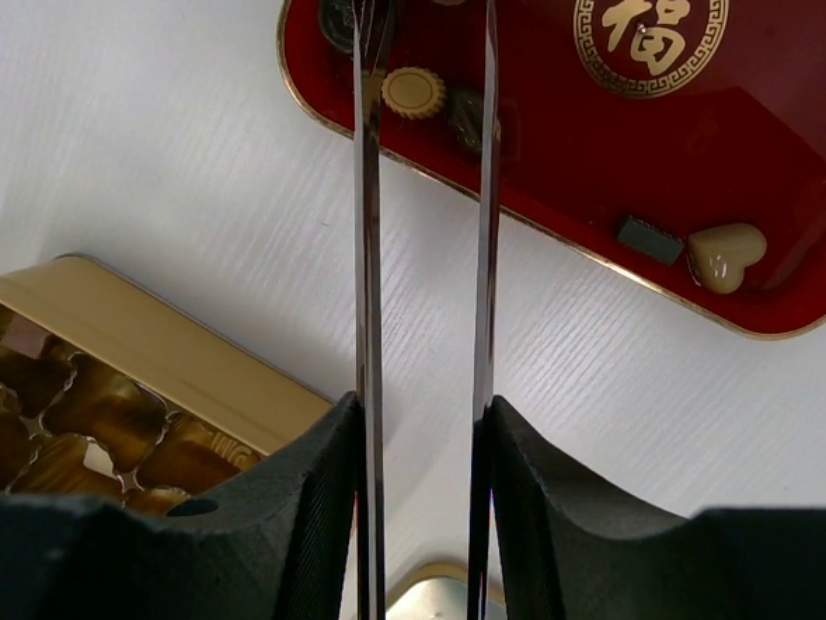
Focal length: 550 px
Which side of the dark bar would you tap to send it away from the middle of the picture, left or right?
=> left
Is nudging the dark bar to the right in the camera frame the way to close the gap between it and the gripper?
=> no
